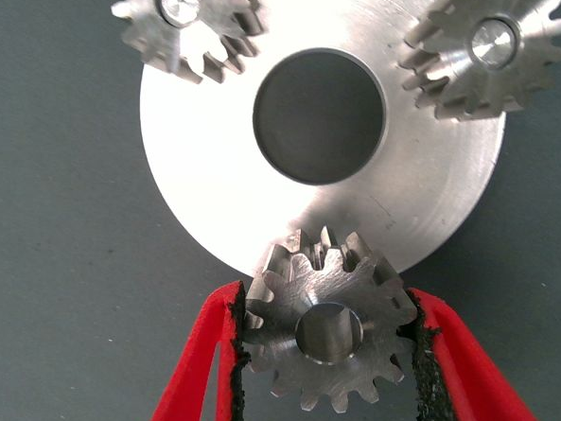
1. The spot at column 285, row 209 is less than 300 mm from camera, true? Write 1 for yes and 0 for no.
1
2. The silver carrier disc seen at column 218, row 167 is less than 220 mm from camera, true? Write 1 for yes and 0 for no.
1
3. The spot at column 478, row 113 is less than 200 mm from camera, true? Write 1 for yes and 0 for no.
1
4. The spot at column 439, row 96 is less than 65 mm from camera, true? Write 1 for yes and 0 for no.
0
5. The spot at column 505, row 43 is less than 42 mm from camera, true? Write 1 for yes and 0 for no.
0
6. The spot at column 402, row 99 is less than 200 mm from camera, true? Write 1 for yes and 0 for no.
1
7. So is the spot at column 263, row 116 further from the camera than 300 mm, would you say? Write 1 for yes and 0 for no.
0
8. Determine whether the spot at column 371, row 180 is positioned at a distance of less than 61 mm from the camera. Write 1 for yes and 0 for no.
0
